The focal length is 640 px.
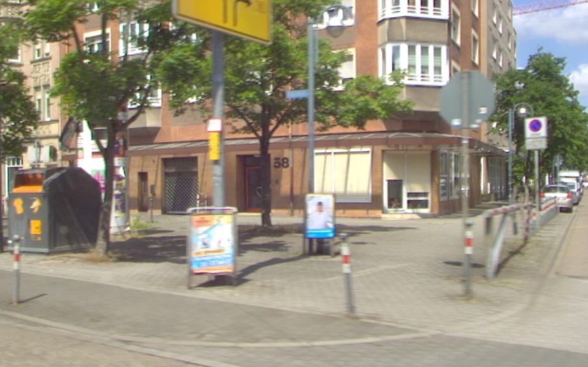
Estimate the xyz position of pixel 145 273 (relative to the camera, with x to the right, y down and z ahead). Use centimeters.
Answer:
(-257, 149, 1088)

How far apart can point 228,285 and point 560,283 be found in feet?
16.9

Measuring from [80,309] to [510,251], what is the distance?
992 centimetres

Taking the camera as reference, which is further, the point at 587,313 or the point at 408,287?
the point at 408,287

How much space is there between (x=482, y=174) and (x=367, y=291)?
40021 millimetres

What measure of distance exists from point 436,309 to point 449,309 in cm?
16

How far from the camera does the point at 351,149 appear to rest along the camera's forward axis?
2805 cm

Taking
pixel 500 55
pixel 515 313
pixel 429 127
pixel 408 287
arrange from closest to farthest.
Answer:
pixel 515 313 → pixel 408 287 → pixel 429 127 → pixel 500 55

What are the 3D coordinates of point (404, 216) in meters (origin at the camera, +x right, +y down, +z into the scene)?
(4.63, 1.34, 27.27)

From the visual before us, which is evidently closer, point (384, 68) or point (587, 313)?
point (587, 313)

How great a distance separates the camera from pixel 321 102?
15.8 meters

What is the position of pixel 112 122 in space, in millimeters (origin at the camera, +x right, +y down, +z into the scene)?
(-3559, -1144, 12384)

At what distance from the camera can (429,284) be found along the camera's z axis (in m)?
9.95

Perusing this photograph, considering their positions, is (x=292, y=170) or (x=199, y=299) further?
(x=292, y=170)

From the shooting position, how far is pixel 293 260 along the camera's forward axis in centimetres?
1276

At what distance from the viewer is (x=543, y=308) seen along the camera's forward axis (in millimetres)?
8311

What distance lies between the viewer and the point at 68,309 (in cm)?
802

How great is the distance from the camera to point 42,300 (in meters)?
8.72

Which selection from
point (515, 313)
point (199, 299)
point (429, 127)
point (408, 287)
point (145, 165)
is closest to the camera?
point (515, 313)

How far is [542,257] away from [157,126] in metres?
22.8

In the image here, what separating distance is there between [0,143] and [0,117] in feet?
1.82

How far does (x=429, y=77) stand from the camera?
26911 mm

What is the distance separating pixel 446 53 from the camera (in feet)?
90.1
